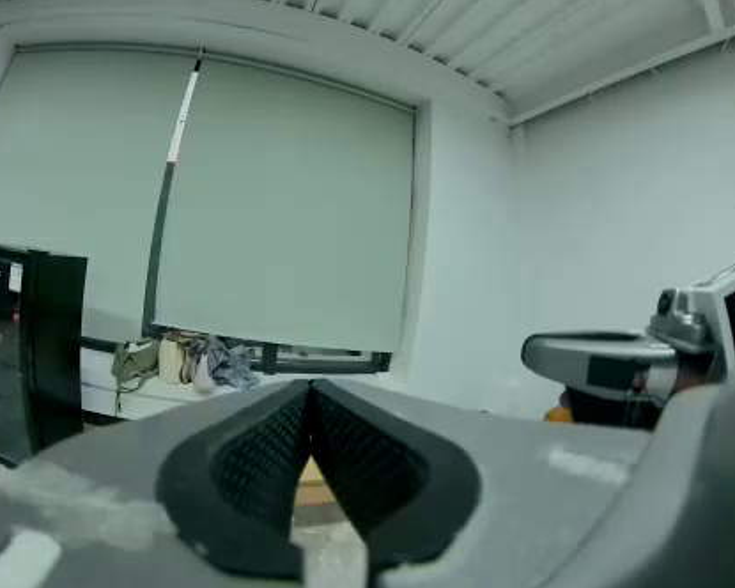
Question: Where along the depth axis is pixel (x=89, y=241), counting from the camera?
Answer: ~1021 millimetres

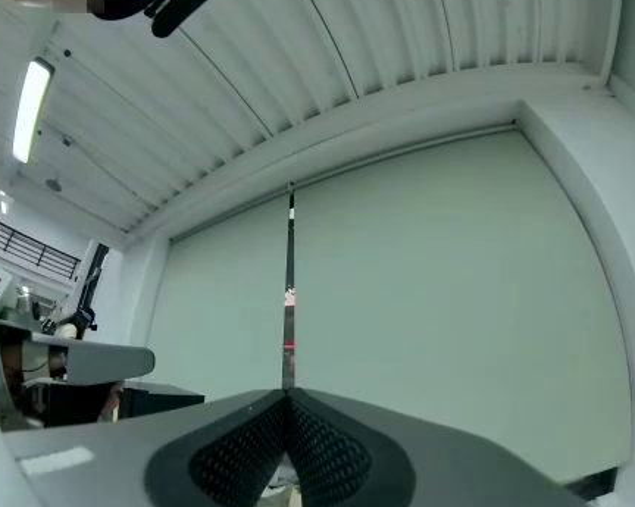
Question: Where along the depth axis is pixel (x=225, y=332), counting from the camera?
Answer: ~1402 millimetres

